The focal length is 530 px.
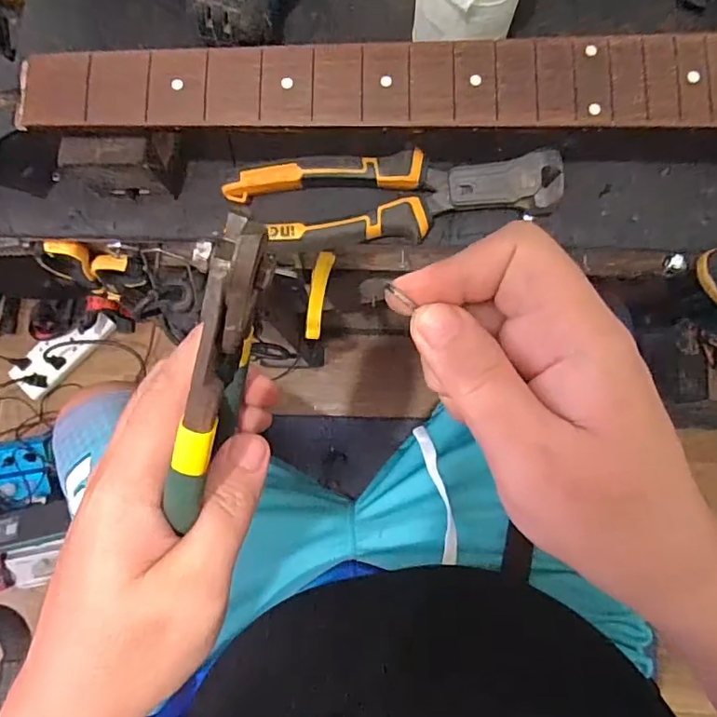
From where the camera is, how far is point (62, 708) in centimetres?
20.6

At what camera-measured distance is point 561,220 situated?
0.35m

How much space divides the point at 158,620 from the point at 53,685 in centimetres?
5.8

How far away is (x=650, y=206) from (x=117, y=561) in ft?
1.17

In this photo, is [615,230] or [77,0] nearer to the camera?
[615,230]

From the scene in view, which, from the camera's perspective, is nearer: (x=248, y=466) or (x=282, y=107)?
(x=248, y=466)

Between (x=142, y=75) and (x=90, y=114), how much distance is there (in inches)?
1.37

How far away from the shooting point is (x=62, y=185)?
36.2 cm

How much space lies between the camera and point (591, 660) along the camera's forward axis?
0.34m

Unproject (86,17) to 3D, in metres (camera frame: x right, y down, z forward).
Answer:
(-0.197, -0.247, 0.385)

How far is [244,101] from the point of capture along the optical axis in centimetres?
28.6

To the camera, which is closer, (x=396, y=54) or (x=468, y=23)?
(x=396, y=54)

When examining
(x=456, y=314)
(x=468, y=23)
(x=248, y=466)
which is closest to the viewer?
(x=456, y=314)

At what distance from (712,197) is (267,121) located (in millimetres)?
280

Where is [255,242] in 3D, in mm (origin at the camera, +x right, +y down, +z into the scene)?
(-30, -34, 154)

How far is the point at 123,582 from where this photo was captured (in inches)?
7.54

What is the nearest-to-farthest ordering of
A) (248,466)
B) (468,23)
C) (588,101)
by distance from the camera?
(248,466) < (588,101) < (468,23)

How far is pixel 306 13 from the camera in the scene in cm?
38.0

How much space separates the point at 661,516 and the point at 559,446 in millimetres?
53

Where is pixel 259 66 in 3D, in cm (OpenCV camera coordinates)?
(-5.4, -15.8, 29.0)

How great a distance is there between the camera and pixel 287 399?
1.07m

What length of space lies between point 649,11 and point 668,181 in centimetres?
12.5

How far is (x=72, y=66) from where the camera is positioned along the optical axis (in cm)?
29.0
